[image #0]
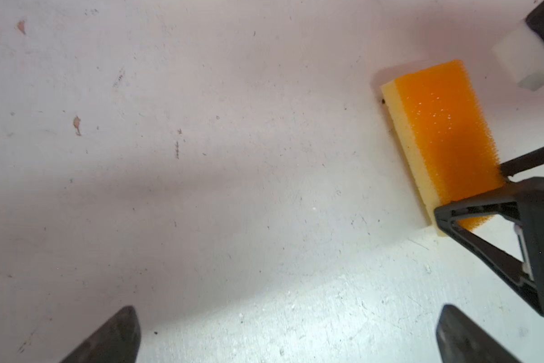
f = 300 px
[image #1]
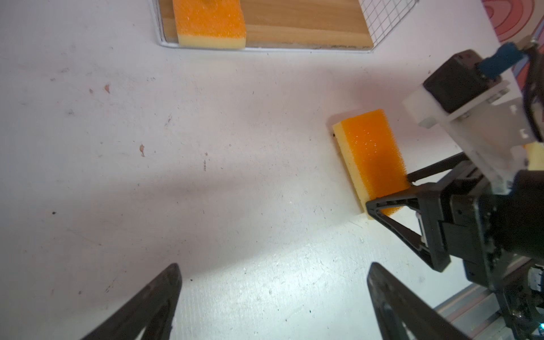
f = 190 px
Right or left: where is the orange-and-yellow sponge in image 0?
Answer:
Right
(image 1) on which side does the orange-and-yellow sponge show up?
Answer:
Right
